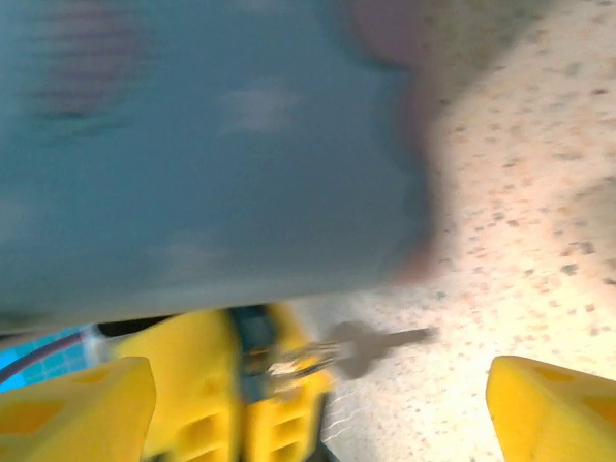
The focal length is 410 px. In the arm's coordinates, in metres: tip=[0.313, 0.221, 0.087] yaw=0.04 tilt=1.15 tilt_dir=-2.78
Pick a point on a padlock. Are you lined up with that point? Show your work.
Padlock: pixel (254, 338)
Going straight down, the gripper lands at: (561, 264)
Error right in the image ≈ -0.018 m
Error up in the image ≈ -0.002 m
Image right, in the arm's axes = (cos(yaw), sin(yaw)) = (cos(0.04), sin(0.04)) = (0.999, 0.040)
Image up, in the arm's axes = (-sin(yaw), cos(yaw)) = (-0.040, 0.999)
Move = error right × image right + error up × image up = -0.018 × (0.999, 0.040) + (-0.002) × (-0.040, 0.999) = (-0.018, -0.003) m
New position = tip + move = (0.313, 0.221) + (-0.018, -0.003) = (0.295, 0.218) m
Length of the move = √((-0.018)² + (-0.003)²) = 0.018 m
Lined up (within 0.02 m)? 0.018 < 0.02, so yes
